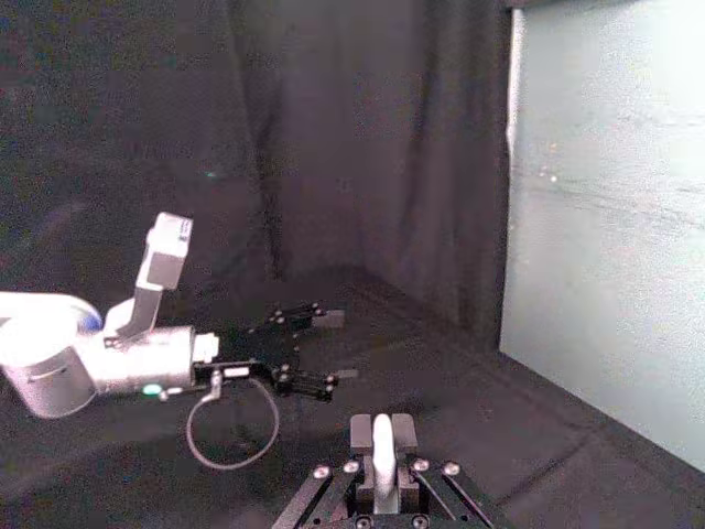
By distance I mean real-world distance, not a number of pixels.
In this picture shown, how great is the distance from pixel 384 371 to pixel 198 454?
0.245 meters

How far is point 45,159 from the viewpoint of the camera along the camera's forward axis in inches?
27.02

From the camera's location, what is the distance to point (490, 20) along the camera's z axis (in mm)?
780

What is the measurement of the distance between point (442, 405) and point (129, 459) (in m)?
0.351

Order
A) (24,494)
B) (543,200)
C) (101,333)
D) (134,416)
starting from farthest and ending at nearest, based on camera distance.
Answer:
(543,200)
(134,416)
(24,494)
(101,333)

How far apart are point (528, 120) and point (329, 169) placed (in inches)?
15.51

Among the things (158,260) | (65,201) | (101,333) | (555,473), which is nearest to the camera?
(158,260)

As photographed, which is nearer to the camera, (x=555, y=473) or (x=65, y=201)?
(x=555, y=473)

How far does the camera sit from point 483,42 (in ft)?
2.604

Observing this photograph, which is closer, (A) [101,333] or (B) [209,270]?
(A) [101,333]

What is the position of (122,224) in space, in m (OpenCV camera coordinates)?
(-0.408, -0.073, 0.767)

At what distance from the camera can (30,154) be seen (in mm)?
676

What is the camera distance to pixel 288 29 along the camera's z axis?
2.417 ft

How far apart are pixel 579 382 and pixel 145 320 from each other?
0.822m

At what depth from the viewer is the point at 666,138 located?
630mm

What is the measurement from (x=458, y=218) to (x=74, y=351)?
2.456 ft

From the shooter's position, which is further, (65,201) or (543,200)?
(543,200)

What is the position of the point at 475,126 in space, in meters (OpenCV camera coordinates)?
(0.242, -0.272, 0.847)

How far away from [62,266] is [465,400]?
0.707m

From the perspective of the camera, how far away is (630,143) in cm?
67.6

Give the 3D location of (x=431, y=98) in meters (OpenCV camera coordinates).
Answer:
(0.153, -0.322, 0.836)

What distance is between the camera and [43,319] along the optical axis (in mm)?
372

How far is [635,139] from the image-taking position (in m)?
0.669
